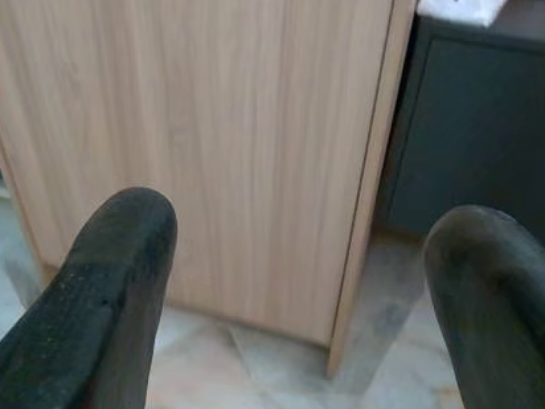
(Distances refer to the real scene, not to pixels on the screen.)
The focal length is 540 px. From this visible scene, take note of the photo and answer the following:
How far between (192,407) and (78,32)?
0.583 meters

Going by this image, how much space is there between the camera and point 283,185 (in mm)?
675

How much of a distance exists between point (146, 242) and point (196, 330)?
92.5 centimetres

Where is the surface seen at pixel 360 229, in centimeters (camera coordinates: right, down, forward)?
(11.1, 3.2, 68.3)

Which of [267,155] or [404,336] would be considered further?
[404,336]

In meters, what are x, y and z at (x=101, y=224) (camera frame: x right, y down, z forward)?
(-0.028, 0.003, 0.088)

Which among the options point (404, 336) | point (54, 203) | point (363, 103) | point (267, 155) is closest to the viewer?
point (363, 103)

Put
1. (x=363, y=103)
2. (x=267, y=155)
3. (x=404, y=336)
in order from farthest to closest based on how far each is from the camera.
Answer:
(x=404, y=336) → (x=267, y=155) → (x=363, y=103)

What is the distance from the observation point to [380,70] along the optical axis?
0.548 m

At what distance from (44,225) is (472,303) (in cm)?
90.0

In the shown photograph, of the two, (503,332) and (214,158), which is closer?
(503,332)

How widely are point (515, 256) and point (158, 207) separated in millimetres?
60

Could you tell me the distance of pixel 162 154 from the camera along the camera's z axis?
0.707 metres

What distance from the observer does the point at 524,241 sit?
0.280ft

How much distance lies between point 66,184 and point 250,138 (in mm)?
330

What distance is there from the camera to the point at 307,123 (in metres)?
0.609

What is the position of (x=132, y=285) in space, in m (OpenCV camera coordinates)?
(-0.019, 0.011, 0.072)

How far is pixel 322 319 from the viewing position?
0.818 meters

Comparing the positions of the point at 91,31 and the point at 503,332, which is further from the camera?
the point at 91,31

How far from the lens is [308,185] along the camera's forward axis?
2.174ft

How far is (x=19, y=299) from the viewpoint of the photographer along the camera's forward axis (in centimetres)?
99.6

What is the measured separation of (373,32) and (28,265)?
0.854 metres

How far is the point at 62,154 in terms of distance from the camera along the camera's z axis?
30.18 inches
